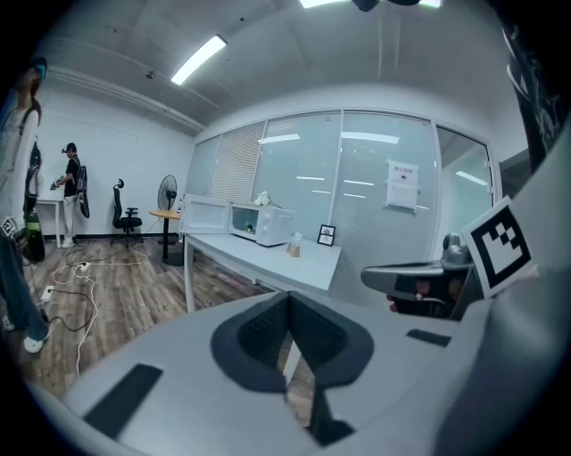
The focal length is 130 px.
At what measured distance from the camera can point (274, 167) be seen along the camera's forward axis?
65.57 inches

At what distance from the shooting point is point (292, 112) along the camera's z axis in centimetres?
152.6

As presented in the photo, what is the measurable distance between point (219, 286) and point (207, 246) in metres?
1.065

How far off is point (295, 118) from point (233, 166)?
3.951 ft

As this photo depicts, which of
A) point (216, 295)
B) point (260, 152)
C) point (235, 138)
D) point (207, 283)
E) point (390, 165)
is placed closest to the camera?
point (390, 165)

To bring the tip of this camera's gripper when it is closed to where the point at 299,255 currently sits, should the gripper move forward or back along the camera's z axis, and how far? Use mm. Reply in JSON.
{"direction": "forward", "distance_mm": 629}

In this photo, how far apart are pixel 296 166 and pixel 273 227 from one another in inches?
40.91

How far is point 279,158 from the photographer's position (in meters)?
1.633

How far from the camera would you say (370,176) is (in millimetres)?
1199

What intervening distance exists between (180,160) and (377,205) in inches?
153.78

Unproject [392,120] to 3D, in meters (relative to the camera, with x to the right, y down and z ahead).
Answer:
(1.197, -1.220, 1.052)

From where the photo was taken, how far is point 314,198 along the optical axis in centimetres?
144.1

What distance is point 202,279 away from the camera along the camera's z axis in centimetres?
150.6

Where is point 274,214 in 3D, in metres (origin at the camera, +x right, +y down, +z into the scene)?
(-0.076, -0.079, 0.799)

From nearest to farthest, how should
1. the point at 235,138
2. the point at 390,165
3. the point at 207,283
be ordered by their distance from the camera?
1. the point at 390,165
2. the point at 207,283
3. the point at 235,138

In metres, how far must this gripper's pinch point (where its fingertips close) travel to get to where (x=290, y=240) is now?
1.029

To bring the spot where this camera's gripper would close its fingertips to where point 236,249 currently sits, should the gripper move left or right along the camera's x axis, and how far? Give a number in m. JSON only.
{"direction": "left", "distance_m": 0.268}

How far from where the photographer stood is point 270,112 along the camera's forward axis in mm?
1706

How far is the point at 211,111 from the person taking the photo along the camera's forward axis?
2.417m

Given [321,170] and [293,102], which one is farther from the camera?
[293,102]

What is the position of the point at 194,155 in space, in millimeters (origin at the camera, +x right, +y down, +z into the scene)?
(-2222, -1726, 2619)

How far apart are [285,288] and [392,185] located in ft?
4.542

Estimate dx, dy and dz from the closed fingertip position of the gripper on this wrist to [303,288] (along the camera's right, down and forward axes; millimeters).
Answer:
(50, 157, 328)

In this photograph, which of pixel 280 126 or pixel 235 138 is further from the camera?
pixel 235 138

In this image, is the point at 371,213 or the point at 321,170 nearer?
the point at 371,213

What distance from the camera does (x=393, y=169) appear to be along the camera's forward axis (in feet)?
3.587

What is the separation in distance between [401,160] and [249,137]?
82.63 inches
